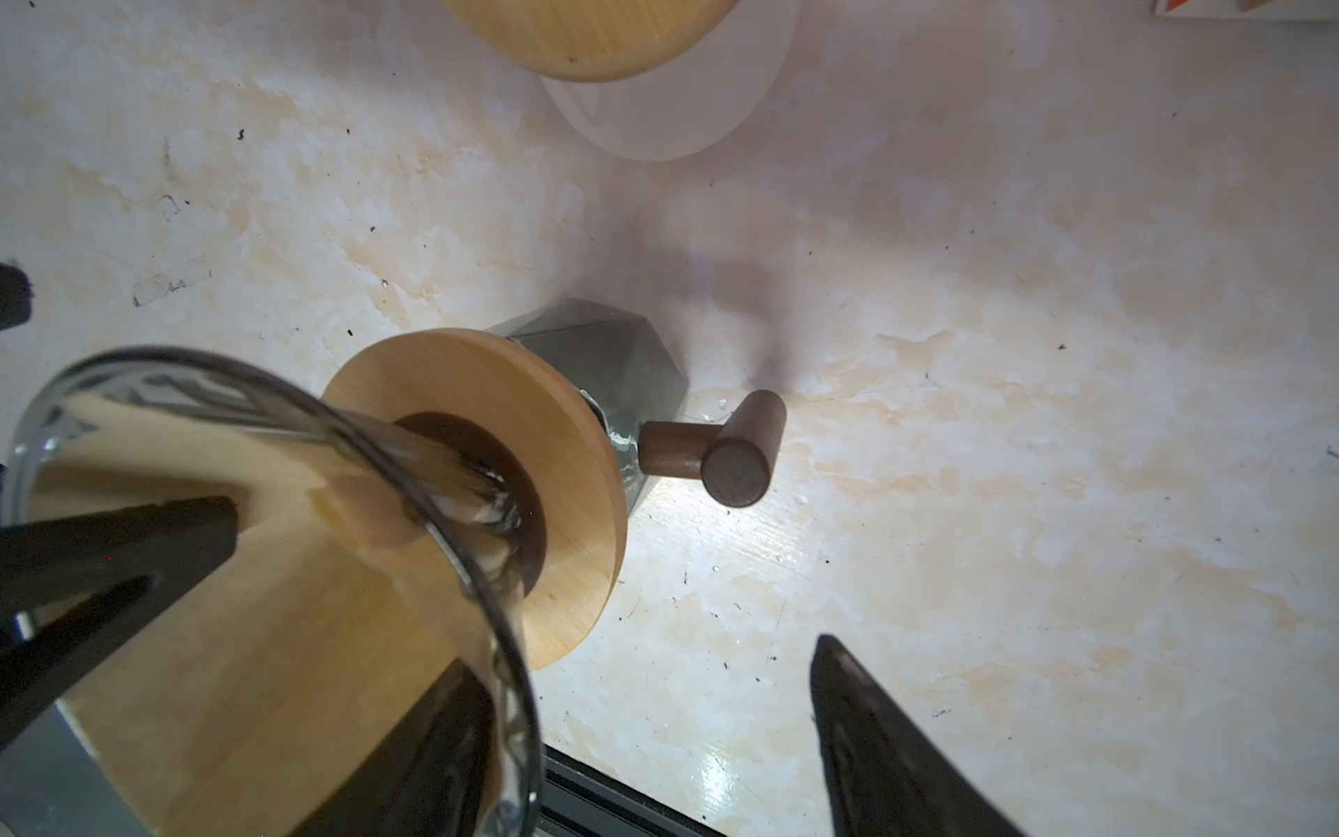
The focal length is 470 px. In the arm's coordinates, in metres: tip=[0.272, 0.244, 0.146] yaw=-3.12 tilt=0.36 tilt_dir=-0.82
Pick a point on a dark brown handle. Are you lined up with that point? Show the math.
Dark brown handle: at (722, 455)
Spot straight below the gripper: (715, 449)
Offset right in the picture ≈ 0.011 m
Offset up in the picture ≈ 0.029 m
Picture right, in the arm's axes = (cos(yaw), sin(yaw)) = (cos(-3.12), sin(-3.12)) = (-1.000, -0.022)
Picture up, in the arm's axes = (-sin(yaw), cos(yaw)) = (0.022, -1.000)
Move = offset right × picture right + offset up × picture up = 0.011 × (-1.000, -0.022) + 0.029 × (0.022, -1.000) = (-0.010, -0.029) m
Target = tip + move = (0.272, 0.244) + (-0.010, -0.029) = (0.262, 0.215) m
Length of the move = √((-0.010)² + (-0.029)²) = 0.031 m
Lined up (within 0.02 m)? 0.031 ≥ 0.02, so no
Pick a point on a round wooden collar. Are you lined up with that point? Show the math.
Round wooden collar: at (462, 373)
Spot straight below the gripper: (715, 449)
Offset right in the picture ≈ -0.057 m
Offset up in the picture ≈ 0.049 m
Picture right, in the arm's axes = (cos(yaw), sin(yaw)) = (cos(-3.12), sin(-3.12)) = (-1.000, -0.022)
Picture up, in the arm's axes = (-sin(yaw), cos(yaw)) = (0.022, -1.000)
Move = offset right × picture right + offset up × picture up = -0.057 × (-1.000, -0.022) + 0.049 × (0.022, -1.000) = (0.058, -0.048) m
Target = tip + move = (0.272, 0.244) + (0.058, -0.048) = (0.330, 0.196) m
Length of the move = √(0.058² + (-0.048)²) = 0.075 m
Lined up (within 0.02 m)? 0.075 ≥ 0.02, so no
